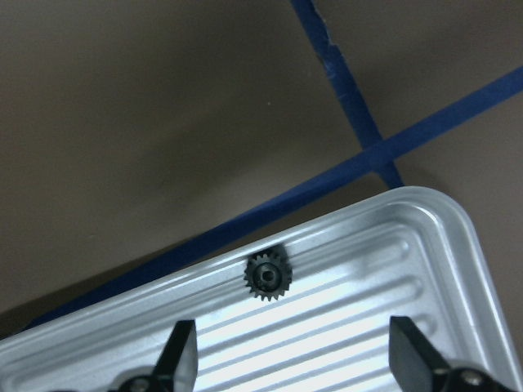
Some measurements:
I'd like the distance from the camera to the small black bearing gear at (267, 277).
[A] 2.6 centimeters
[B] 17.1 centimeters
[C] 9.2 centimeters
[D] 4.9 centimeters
[B] 17.1 centimeters
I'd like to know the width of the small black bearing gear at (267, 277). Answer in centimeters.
2.1 centimeters
